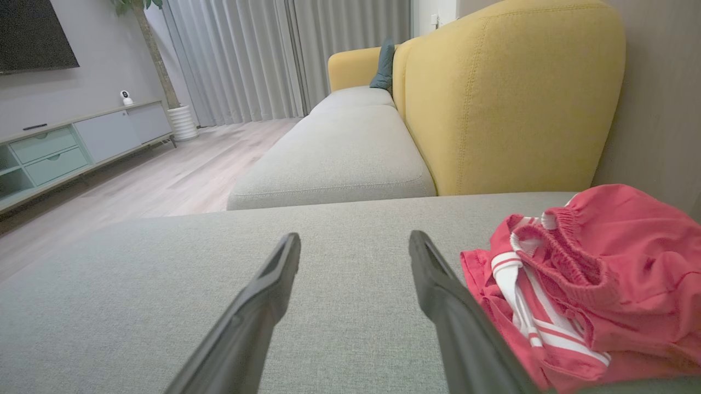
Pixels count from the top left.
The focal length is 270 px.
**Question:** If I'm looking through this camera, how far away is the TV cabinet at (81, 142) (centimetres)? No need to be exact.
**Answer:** 193 cm.

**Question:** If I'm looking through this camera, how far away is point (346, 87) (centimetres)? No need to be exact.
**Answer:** 268 cm.

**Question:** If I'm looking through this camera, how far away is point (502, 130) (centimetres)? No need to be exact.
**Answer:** 51 cm.

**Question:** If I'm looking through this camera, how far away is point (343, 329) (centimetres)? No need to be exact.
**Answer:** 26 cm.

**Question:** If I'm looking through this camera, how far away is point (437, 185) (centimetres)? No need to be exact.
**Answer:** 69 cm.

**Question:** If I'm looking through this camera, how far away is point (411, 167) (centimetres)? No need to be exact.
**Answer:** 71 cm.

